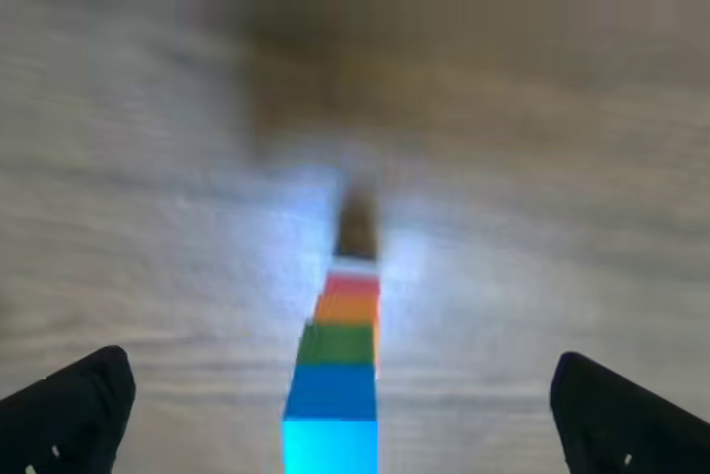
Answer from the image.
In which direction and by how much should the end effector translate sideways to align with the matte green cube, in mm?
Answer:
left 3 millimetres
